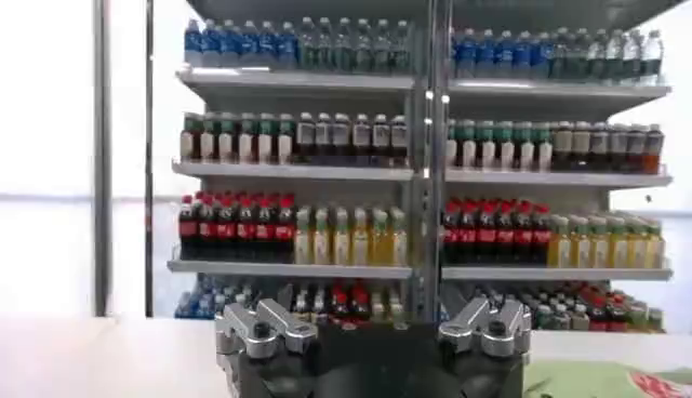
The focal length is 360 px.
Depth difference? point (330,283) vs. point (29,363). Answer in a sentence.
Subtracting the depth of point (29,363) from that of point (330,283) gives 1.05 m.
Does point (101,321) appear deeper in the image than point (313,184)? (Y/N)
N
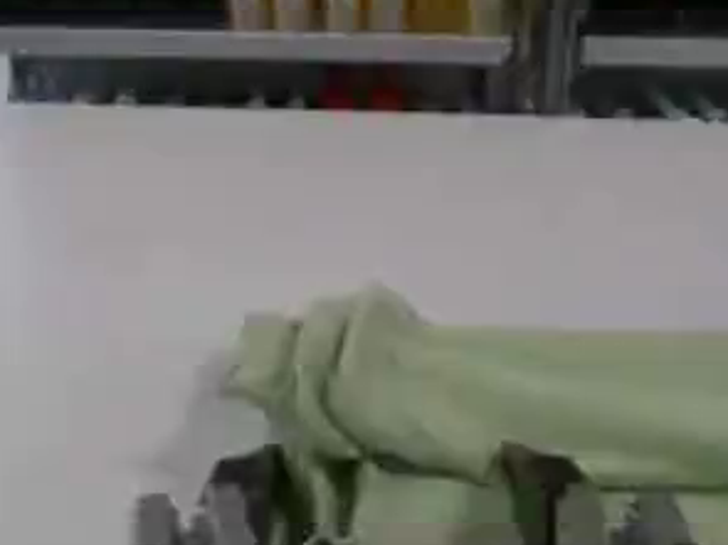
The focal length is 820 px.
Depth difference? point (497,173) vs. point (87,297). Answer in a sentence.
Subtracting the depth of point (87,297) from that of point (497,173) gives 0.15 m.
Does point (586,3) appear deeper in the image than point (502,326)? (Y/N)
Y
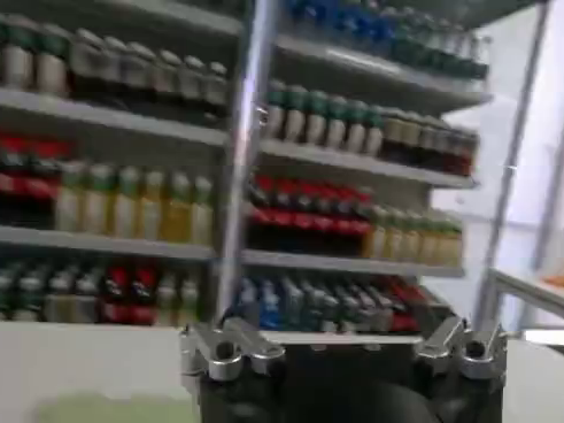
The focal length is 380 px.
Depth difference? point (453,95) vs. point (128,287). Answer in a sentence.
Subtracting the depth of point (128,287) from that of point (453,95) gives 0.24 m.
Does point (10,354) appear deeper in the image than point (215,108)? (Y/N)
N
